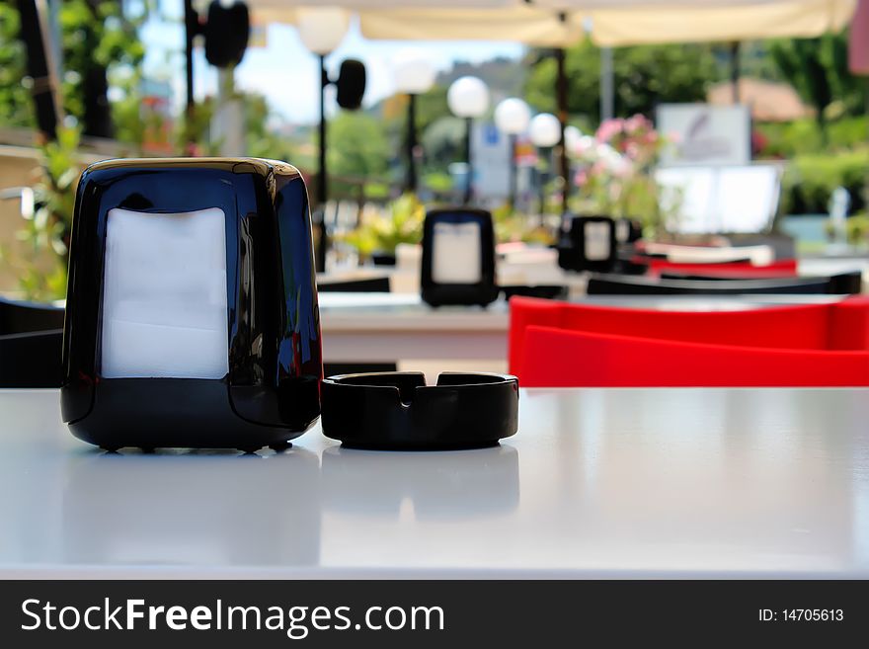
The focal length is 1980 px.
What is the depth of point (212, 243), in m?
0.924
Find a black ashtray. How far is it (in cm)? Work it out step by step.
Position in the image: (420, 409)
Endpoints: (323, 411), (516, 409)
Size in the image = √((516 - 323)² + (411 - 409)²) = 193 px
Real size ≈ 9.0 cm
Depth = focal length × real size / size in the image = 1980 × 9.0 / 193 = 92.3 cm
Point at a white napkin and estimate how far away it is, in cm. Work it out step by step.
Position in the image: (165, 294)
Endpoints: (165, 215), (165, 375)
Size in the image = 375 - 215 = 160 px
Real size ≈ 7.5 cm
Depth = focal length × real size / size in the image = 1980 × 7.5 / 160 = 92.8 cm
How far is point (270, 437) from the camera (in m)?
0.919
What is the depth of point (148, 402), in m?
0.922
